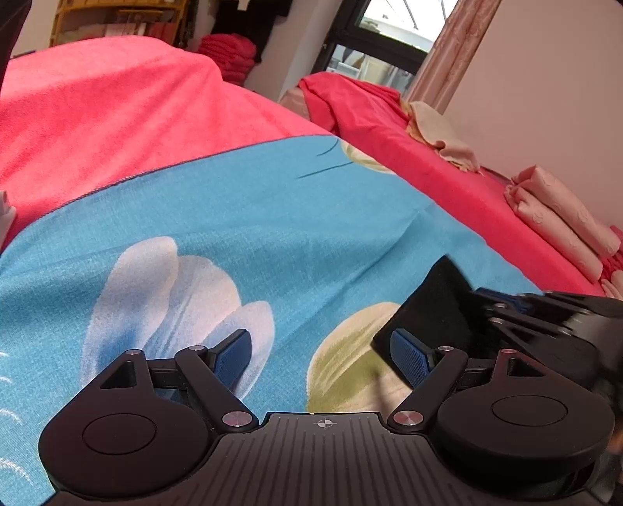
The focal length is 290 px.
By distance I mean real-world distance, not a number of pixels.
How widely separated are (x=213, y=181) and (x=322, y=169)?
146 millimetres

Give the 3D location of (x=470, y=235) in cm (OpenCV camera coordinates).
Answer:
(22.3, -4.1, 39.3)

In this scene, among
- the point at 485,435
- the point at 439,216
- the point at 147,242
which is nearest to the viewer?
the point at 485,435

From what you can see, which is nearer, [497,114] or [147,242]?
[147,242]

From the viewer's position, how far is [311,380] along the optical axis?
0.161 m

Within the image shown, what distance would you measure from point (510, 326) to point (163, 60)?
1.796 ft

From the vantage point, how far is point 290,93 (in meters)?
0.919

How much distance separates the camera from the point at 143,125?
27.6 cm

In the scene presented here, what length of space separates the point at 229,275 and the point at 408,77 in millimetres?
1893

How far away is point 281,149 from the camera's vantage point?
0.344 metres

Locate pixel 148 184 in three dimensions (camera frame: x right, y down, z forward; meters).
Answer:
(-0.150, -0.068, 0.211)

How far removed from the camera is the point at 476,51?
102.4 centimetres

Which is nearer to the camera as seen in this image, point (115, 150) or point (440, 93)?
point (115, 150)

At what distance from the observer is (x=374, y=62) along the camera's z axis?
159.7cm

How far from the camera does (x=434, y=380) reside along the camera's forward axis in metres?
0.079

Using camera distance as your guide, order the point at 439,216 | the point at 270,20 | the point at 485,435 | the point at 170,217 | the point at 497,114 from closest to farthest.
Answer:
1. the point at 485,435
2. the point at 170,217
3. the point at 439,216
4. the point at 497,114
5. the point at 270,20

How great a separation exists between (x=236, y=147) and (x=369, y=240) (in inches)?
7.76

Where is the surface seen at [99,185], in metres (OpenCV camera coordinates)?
(-0.199, -0.070, 0.195)

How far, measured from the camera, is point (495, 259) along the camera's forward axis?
1.251ft

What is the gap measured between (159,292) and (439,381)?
145mm

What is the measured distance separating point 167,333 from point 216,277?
0.156 feet

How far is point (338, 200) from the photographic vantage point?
0.312 meters

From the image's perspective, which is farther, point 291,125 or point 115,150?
point 291,125
